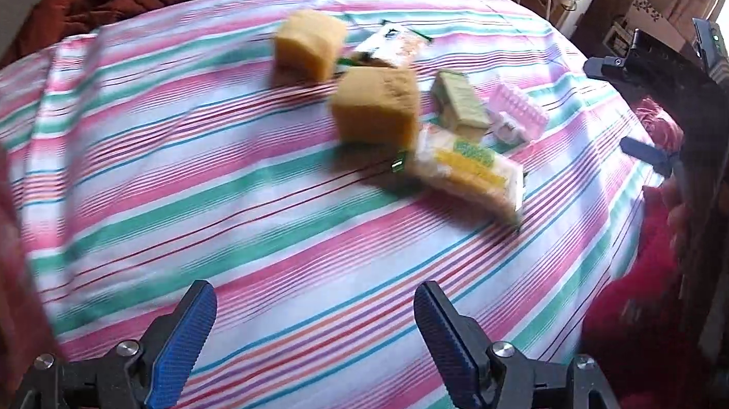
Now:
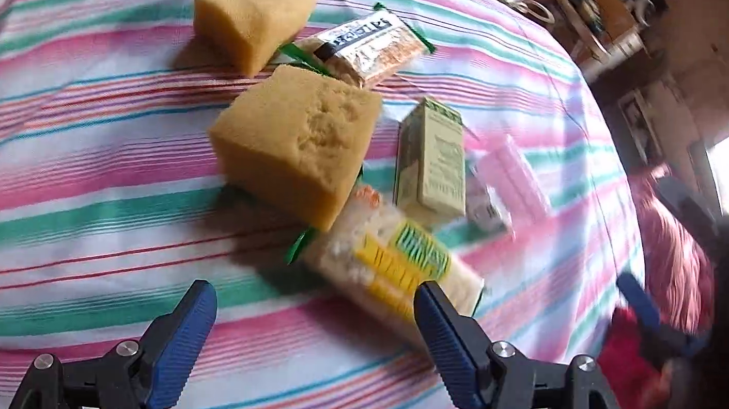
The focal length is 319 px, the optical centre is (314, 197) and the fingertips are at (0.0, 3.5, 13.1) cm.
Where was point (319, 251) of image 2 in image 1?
[412, 164]
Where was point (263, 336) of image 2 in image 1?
[394, 227]
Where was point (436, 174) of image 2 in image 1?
[464, 105]
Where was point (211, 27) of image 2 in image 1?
[291, 56]
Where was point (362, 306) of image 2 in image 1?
[450, 192]
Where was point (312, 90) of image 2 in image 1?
[374, 75]
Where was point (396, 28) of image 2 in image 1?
[403, 32]
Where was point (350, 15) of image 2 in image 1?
[367, 33]
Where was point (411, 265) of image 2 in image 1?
[471, 158]
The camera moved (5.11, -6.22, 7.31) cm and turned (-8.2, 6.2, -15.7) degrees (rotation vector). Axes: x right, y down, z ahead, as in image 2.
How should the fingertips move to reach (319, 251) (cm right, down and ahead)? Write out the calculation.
Match in image 1: (412, 164)
Lens distortion: small
Corrected for the turn = (412, 164) rotated by (8.2, -6.2, 15.7) degrees = (388, 142)
Shift in y = 142 - 251 = -109 px
Pixels from centre = 142 - 197 = -55 px
Depth = (focal length × move down - pixels from centre × move ahead) / shift = (319 × (-6.22) - (-55) × 7.31) / (-109) = (-1984.18 - (-402.05)) / (-109) = -1582.13 / (-109) = 14.5 cm
Right of the camera = (x - centre x) × depth / focal length = (319 - 314) × 14.5 / 319 = 0.2 cm
Down from the camera = (y - centre y) × depth / focal length = (251 - 197) × 14.5 / 319 = 2.5 cm
Offset = (right, down, depth) - fingertips = (0.2, 2.5, 14.5) - (0.0, 3.5, 13.1) = (0.2, -1.0, 1.4) cm
Between the fingers? no
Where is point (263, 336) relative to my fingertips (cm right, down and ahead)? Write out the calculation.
Match in image 1: (394, 227)
Lens distortion: small
Corrected for the turn = (394, 227) rotated by (8.2, -6.2, 15.7) degrees = (353, 197)
Shift in y = 197 - 336 = -139 px
Pixels from centre = 197 - 197 = 0 px
Depth = (focal length × move down - pixels from centre × move ahead) / shift = (319 × (-6.22) - 0 × 7.31) / (-139) = (-1984.18 - 0) / (-139) = -1984.18 / (-139) = 14.3 cm
Right of the camera ≈ -2.5 cm
Down from the camera ≈ 6.7 cm
Offset = (right, down, depth) - fingertips = (-2.5, 6.7, 14.3) - (0.0, 3.5, 13.1) = (-2.5, 3.2, 1.2) cm
Between the fingers? no
